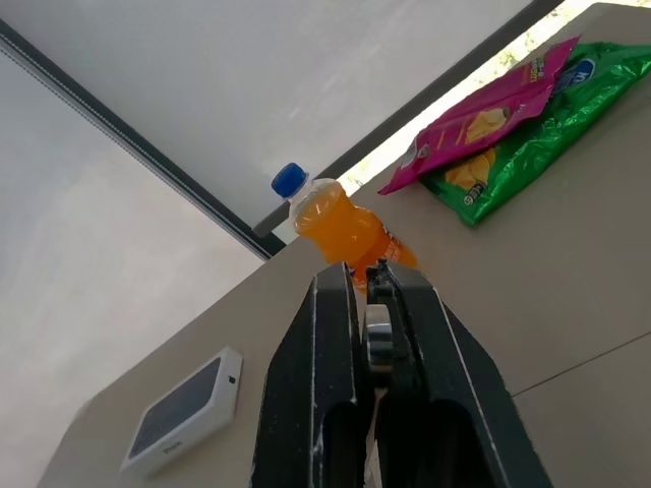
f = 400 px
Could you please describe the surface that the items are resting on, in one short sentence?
The items are resting on a plain, light greyish-beige surface.
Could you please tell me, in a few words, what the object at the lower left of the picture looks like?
A white box with a dark panel
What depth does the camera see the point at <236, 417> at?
0.434 metres
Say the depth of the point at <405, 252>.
0.366 metres
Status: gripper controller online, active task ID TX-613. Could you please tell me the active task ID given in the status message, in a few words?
TX-613
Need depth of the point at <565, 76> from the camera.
0.361 metres
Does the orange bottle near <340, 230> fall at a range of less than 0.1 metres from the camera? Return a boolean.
false
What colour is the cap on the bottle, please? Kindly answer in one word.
Blue
